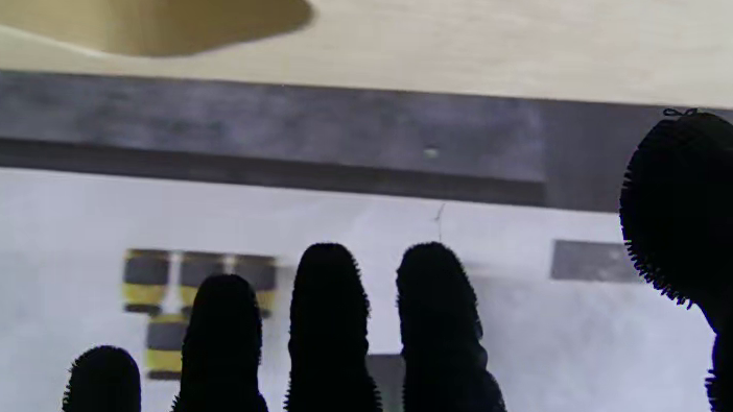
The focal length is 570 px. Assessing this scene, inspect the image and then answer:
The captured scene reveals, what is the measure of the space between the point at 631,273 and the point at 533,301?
0.10m

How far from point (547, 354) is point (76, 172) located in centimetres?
39.8

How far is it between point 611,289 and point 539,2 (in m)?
0.29

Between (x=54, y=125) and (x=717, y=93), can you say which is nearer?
(x=54, y=125)

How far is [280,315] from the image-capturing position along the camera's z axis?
44.3 centimetres

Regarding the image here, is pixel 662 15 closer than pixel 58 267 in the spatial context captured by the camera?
Yes

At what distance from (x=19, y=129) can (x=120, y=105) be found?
0.07 meters

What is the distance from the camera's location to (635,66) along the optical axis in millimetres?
410

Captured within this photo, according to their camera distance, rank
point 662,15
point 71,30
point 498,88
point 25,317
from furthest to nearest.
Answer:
point 498,88, point 25,317, point 662,15, point 71,30

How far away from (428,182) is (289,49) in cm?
16.7

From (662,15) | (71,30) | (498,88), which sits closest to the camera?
(71,30)

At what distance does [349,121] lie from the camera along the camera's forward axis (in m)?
0.47

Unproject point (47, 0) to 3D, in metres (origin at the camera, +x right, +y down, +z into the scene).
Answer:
(-0.122, -0.079, 0.214)

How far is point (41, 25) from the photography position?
0.21m

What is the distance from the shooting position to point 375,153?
471mm

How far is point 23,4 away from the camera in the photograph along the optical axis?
0.21 m

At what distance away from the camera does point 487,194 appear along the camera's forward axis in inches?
19.07

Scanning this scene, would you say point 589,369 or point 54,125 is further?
point 589,369

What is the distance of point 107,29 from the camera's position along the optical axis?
23.1 cm

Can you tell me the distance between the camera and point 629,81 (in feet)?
1.48

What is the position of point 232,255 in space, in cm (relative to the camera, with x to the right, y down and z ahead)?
(-10.3, 3.7, 43.6)

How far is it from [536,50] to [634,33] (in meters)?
0.06

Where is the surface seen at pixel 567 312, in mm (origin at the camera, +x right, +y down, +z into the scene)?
(169, 89, 485)
